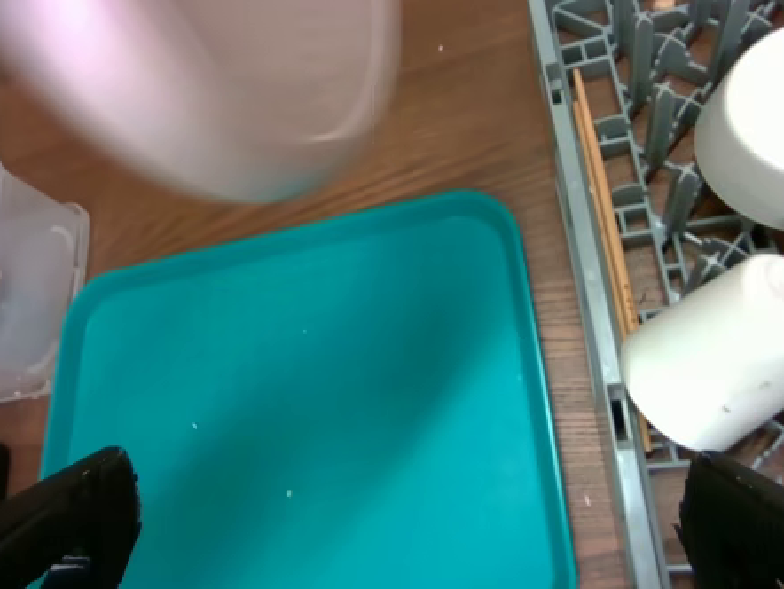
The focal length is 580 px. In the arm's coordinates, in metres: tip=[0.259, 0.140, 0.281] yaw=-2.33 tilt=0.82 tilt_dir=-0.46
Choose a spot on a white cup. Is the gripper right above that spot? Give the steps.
White cup: at (735, 352)
Spot straight below the gripper: (551, 477)
Error right in the image ≈ 0.091 m
Error up in the image ≈ 0.052 m
Image right, in the arm's axes = (cos(yaw), sin(yaw)) = (cos(-2.33), sin(-2.33)) = (-0.688, -0.725)
Image up, in the arm's axes = (-sin(yaw), cos(yaw)) = (0.725, -0.688)
Move = error right * image right + error up * image up = 0.091 * (-0.688, -0.725) + 0.052 * (0.725, -0.688) = (-0.025, -0.102) m
Goal = tip + move = (0.259, 0.140) + (-0.025, -0.102) = (0.234, 0.038) m
Distance to move = sqrt((-0.025)^2 + (-0.102)^2) = 0.105 m
Lined up (within 0.02 m)? 0.105 >= 0.02, so no
